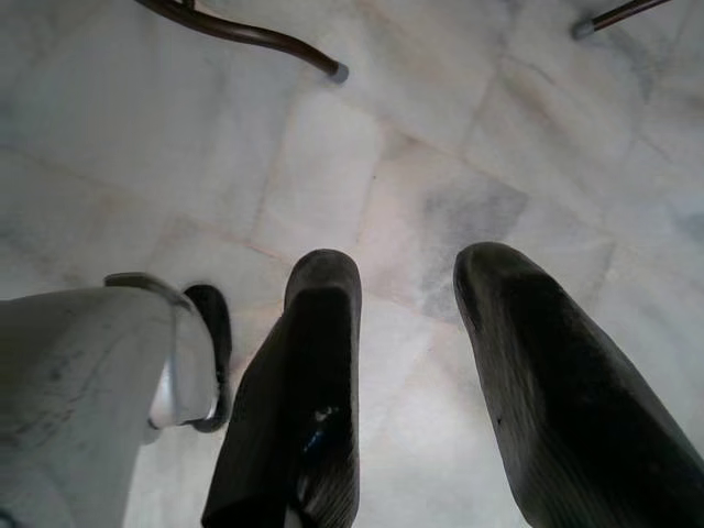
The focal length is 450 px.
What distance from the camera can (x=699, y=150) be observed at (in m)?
0.825

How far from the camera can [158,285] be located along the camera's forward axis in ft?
0.941

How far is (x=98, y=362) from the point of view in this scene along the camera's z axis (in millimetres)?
160

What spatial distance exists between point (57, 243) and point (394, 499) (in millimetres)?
587

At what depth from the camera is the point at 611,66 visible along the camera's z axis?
2.567ft

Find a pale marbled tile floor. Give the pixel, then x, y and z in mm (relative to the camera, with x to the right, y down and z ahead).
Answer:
[440, 132], at (135, -196, 689)

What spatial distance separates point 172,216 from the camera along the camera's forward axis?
0.604 metres

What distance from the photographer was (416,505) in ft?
2.144

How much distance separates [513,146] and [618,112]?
235 millimetres

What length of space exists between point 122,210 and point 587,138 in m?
0.744

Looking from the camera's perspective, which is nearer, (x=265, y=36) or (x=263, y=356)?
(x=263, y=356)

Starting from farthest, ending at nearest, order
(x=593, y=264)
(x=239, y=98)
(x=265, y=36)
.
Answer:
(x=593, y=264) > (x=239, y=98) > (x=265, y=36)

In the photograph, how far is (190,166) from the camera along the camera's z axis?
0.611m

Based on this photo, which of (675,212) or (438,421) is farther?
(675,212)

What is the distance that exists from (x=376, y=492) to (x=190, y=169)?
20.92 inches

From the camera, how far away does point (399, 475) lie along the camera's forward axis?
0.650 metres

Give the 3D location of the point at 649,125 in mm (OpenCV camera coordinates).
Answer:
(537, -241, 800)

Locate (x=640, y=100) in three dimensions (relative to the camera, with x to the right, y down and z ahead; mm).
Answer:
(519, -286, 798)
